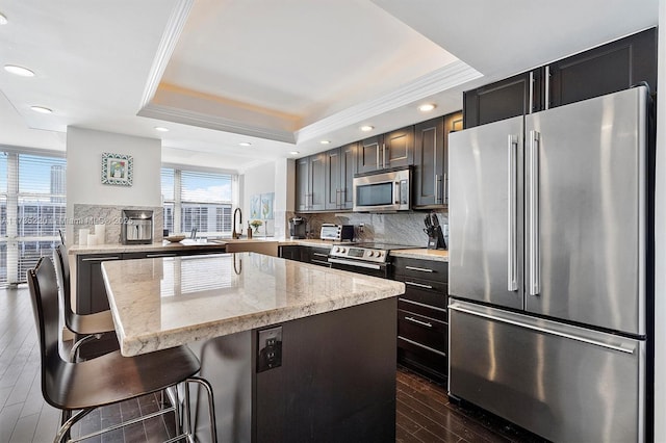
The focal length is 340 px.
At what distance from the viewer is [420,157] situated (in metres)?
3.26

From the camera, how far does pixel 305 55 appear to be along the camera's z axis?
2.65m

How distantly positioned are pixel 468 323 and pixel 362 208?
1902 millimetres

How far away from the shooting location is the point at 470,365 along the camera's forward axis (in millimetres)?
2189

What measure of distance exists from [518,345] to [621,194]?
0.95 metres

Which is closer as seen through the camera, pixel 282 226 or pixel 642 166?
pixel 642 166

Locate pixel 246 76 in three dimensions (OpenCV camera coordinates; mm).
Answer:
(-770, -1286, 3043)

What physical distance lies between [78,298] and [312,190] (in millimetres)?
2871

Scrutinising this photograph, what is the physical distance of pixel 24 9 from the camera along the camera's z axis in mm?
1605

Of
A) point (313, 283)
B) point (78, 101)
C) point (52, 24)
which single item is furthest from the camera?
point (78, 101)

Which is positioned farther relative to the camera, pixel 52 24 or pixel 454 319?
pixel 454 319

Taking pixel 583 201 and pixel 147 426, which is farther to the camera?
pixel 147 426

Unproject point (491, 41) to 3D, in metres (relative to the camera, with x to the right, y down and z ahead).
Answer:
(0.86, -0.98, 1.86)

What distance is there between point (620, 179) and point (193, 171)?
23.0 feet

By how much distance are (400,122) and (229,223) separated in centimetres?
533

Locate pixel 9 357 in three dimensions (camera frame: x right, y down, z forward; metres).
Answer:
(-2.78, 1.17, 2.95)

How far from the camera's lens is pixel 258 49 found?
2559 millimetres

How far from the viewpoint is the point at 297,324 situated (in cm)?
113

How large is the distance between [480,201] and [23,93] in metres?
3.50

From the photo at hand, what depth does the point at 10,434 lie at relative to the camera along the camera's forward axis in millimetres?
1919

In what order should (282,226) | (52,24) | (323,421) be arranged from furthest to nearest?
(282,226) > (52,24) > (323,421)

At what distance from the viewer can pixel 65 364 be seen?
133 cm

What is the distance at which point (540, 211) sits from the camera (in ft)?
6.13
